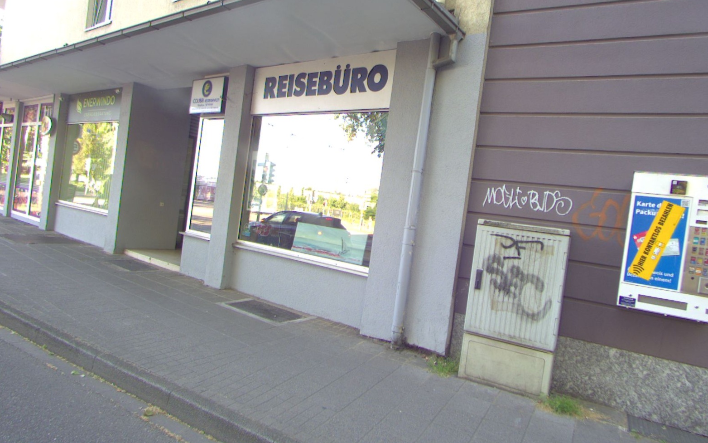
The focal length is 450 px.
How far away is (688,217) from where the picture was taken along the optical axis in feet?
10.7

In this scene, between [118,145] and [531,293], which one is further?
[118,145]

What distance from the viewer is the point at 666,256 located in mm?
3308

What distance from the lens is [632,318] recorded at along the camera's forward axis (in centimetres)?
360

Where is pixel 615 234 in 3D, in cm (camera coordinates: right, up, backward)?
(220, -11, -370)

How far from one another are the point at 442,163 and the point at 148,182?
264 inches

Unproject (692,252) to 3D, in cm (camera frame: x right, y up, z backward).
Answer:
(250, -22, -322)

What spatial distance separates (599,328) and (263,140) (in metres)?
4.84

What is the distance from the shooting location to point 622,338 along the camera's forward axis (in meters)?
3.65

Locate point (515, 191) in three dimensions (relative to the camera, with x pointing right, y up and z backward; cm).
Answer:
(151, 27, -413)

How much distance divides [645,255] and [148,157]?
335 inches

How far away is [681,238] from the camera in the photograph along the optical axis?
3.26 metres

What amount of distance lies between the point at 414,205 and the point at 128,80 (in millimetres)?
6634

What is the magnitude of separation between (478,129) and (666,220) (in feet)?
5.68

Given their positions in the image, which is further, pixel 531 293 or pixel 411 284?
pixel 411 284

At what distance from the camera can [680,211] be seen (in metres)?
3.28

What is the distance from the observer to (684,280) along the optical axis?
324 centimetres

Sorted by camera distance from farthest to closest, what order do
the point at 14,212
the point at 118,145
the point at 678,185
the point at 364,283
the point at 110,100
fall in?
the point at 14,212 → the point at 110,100 → the point at 118,145 → the point at 364,283 → the point at 678,185

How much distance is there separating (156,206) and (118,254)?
1.12 meters

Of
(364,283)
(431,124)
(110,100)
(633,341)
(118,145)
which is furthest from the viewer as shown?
(110,100)

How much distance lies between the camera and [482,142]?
14.1 ft

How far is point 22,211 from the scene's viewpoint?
12.3 metres

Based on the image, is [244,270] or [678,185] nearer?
[678,185]
